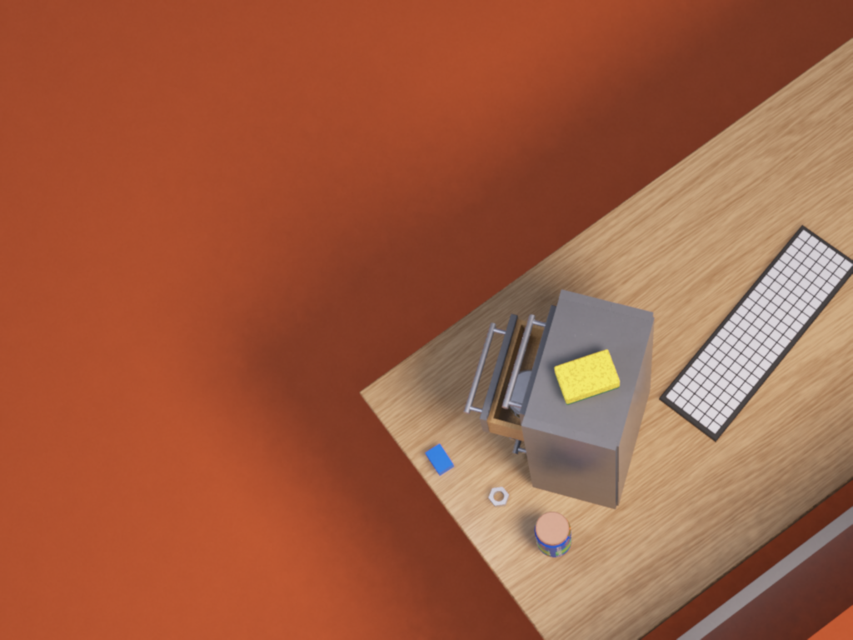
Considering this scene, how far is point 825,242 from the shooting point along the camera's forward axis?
11.231 ft

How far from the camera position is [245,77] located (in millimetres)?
4622

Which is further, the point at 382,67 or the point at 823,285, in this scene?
the point at 382,67

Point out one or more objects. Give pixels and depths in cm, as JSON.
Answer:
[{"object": "block", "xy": [439, 459], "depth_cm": 335.2}, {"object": "jar", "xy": [553, 534], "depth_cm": 320.0}]

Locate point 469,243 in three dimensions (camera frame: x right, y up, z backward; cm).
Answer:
(10.3, 18.4, -441.7)

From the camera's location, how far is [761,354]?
3362 mm

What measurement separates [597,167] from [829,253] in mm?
1117

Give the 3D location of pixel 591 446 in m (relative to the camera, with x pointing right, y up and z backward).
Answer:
(0.265, -0.202, -2.939)

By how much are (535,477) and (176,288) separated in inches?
58.18

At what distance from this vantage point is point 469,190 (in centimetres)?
446.2

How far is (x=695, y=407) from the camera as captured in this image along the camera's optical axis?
334.5cm

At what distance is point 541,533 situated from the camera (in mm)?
3202

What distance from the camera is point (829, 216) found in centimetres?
345.4

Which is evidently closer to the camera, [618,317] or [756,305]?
[618,317]

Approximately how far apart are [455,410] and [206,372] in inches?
44.63

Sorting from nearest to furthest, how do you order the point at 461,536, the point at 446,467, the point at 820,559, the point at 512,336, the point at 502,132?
1. the point at 820,559
2. the point at 512,336
3. the point at 446,467
4. the point at 461,536
5. the point at 502,132

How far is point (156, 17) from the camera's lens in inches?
185.15

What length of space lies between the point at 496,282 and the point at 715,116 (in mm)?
678
